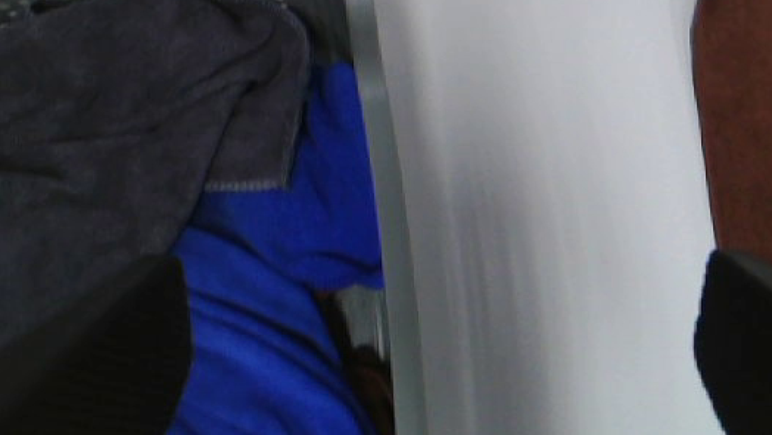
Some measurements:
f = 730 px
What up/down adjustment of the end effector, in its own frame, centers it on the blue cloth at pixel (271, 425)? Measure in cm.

18 down

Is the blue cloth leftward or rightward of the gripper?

left

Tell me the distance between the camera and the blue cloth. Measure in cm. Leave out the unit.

34

